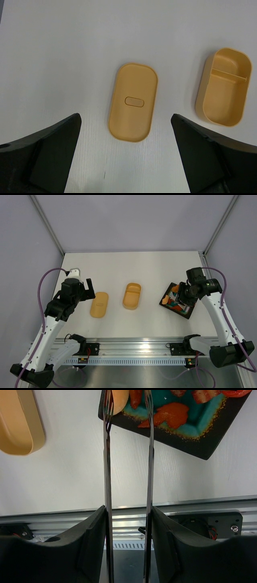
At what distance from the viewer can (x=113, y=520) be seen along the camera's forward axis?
0.423m

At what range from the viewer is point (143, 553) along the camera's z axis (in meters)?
0.463

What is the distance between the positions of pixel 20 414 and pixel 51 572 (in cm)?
38.4

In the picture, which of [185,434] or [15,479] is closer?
[185,434]

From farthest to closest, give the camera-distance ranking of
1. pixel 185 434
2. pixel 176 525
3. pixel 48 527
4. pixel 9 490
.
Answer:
pixel 48 527
pixel 9 490
pixel 185 434
pixel 176 525

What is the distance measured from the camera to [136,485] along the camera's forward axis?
355 millimetres

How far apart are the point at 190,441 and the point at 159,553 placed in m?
0.217

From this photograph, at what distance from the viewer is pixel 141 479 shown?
0.343 m

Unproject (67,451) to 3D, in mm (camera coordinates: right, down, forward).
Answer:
(-139, -82, 347)

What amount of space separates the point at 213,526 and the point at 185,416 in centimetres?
25.1

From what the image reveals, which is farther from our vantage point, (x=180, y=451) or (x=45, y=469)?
(x=45, y=469)

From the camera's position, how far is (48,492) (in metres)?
0.422

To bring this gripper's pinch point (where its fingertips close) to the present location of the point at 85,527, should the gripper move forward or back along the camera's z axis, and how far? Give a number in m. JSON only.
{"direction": "back", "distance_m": 0.058}

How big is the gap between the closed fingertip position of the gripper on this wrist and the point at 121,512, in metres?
0.260

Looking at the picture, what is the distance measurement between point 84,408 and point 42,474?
0.206 m

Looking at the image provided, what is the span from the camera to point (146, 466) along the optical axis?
0.326 m

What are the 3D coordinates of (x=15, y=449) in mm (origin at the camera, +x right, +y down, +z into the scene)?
(-252, -86, 343)

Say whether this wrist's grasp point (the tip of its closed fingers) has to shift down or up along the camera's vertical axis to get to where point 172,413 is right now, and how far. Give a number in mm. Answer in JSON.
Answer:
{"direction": "up", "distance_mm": 136}

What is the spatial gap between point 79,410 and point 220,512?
36.3 cm

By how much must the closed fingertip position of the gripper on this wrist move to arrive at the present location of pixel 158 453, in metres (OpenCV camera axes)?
(0.058, -0.087, 0.158)

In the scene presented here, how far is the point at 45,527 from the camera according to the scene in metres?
0.502

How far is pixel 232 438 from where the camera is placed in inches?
10.50

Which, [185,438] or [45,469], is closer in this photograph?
[185,438]

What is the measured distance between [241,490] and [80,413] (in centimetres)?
34.9

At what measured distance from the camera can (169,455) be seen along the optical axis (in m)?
0.305

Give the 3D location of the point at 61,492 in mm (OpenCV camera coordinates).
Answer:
(-180, 12, 413)

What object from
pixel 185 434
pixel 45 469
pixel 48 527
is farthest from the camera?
pixel 48 527
